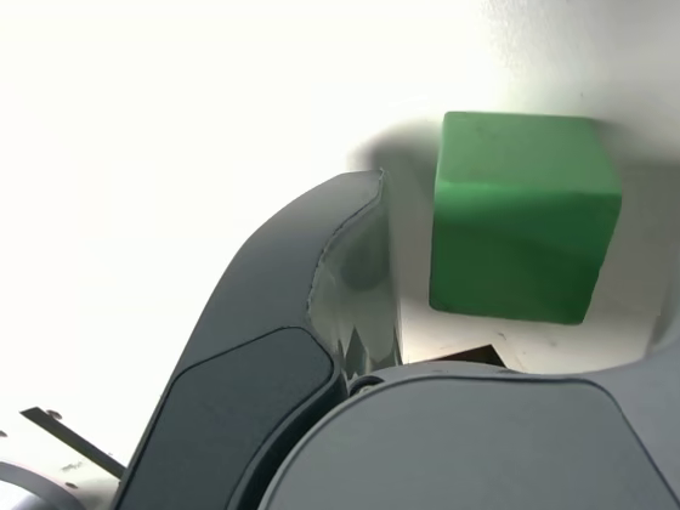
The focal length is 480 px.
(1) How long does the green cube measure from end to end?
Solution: 54 millimetres
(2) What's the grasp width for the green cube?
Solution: 38 millimetres
